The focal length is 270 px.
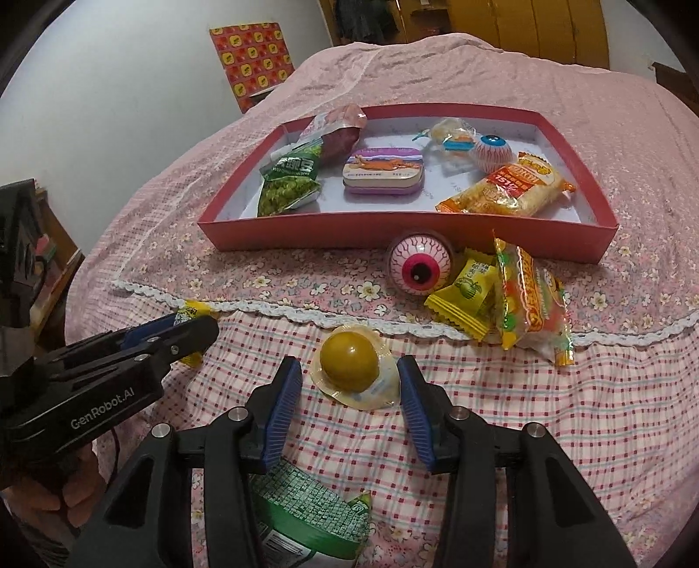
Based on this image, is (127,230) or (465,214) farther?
(127,230)

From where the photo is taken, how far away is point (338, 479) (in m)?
0.092

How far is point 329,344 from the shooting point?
0.385 feet

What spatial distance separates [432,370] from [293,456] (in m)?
0.073

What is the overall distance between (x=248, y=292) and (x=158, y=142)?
1.601 m

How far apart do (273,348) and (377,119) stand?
23.8cm

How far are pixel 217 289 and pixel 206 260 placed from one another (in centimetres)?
3.8

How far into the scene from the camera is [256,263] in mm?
173

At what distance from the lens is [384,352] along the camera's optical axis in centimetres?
12.0

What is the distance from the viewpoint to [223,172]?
27.5cm

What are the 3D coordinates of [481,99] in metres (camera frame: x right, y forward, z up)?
(0.241, 0.360, 0.358)

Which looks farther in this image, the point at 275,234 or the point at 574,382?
the point at 275,234

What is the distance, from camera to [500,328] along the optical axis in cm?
9.4

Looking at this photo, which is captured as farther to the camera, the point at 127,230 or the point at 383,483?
the point at 127,230

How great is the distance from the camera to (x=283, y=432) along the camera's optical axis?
84 millimetres

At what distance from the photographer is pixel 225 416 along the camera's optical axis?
0.072 m

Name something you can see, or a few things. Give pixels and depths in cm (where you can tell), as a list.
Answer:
- red tray (393, 230): 13.7 cm
- clear wrapper (352, 367)
- green packet (315, 524)
- orange gummy bag (531, 302): 8.7 cm
- yellow packet (465, 297): 11.5 cm
- pink eyeball candy (420, 264): 12.1 cm

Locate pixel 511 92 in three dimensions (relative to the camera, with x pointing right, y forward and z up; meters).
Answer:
(0.352, 0.388, 0.439)
